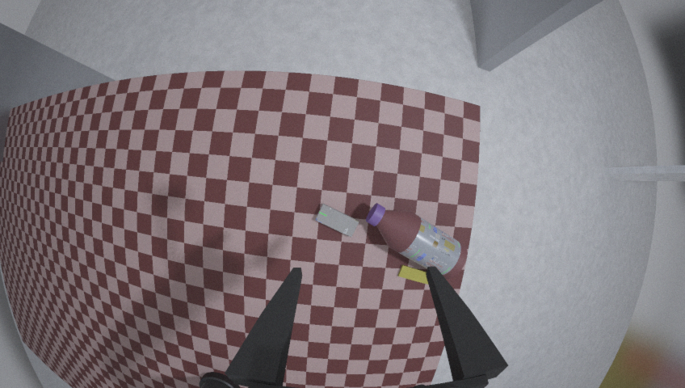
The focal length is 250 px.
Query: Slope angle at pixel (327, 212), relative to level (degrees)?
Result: 1 degree
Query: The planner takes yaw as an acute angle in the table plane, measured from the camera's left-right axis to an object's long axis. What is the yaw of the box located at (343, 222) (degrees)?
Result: 26 degrees
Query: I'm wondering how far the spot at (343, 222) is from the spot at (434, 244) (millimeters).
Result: 133 mm
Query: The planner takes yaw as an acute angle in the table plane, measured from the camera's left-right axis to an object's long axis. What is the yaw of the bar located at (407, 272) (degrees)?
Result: 20 degrees
